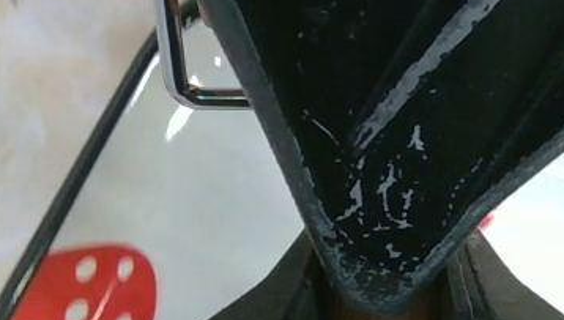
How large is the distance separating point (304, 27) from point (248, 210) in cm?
14.9

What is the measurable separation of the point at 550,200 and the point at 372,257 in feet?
0.475

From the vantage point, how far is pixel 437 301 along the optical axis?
11.8 cm

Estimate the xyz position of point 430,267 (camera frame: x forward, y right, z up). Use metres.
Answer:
(0.095, 0.021, -0.015)

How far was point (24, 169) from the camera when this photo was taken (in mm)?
230

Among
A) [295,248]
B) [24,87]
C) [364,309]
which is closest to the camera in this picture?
[364,309]

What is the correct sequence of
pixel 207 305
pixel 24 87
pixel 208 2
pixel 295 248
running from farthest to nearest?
pixel 24 87 → pixel 207 305 → pixel 295 248 → pixel 208 2

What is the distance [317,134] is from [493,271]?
50 mm

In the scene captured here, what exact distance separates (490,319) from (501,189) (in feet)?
0.068

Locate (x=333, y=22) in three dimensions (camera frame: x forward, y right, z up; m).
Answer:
(0.075, 0.006, 0.015)

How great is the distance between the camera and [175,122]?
0.230m

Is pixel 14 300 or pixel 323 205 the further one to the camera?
pixel 14 300

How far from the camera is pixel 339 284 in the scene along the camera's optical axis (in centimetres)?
10.1

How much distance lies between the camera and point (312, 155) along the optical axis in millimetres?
86

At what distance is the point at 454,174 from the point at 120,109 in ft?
0.547

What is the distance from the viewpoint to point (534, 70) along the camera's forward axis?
7.4 centimetres

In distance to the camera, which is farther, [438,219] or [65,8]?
[65,8]

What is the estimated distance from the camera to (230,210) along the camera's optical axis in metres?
0.222

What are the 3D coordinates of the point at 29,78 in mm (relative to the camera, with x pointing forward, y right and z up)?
(237, -81, 27)

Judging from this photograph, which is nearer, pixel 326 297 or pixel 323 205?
pixel 323 205

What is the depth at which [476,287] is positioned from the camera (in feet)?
0.346

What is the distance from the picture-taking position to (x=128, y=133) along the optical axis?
0.757ft
